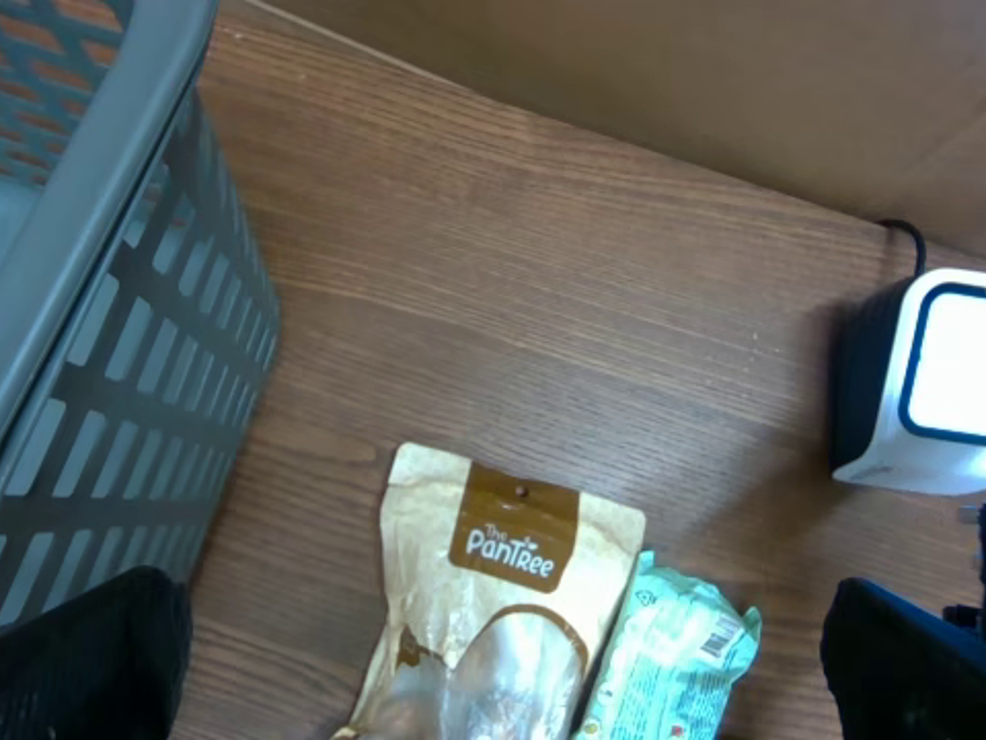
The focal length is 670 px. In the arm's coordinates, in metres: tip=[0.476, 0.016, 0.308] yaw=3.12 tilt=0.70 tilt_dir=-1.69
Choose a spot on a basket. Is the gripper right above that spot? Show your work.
Basket: pixel (62, 309)
Going straight down, the gripper lands at: (454, 555)
Offset right in the image ≈ -0.086 m
Offset up in the image ≈ 0.053 m
Image right, in the arm's axes = (cos(yaw), sin(yaw)) = (cos(3.12), sin(3.12)) = (-1.000, 0.022)
Image up, in the arm's axes = (-sin(yaw), cos(yaw)) = (-0.022, -1.000)
Move = offset right × image right + offset up × image up = -0.086 × (-1.000, 0.022) + 0.053 × (-0.022, -1.000) = (0.085, -0.055) m
Goal = tip + move = (0.476, 0.016) + (0.085, -0.055) = (0.561, -0.039) m
Distance to move = √(0.085² + (-0.055)²) = 0.101 m
Lined up (within 0.02 m)? 0.101 ≥ 0.02, so no
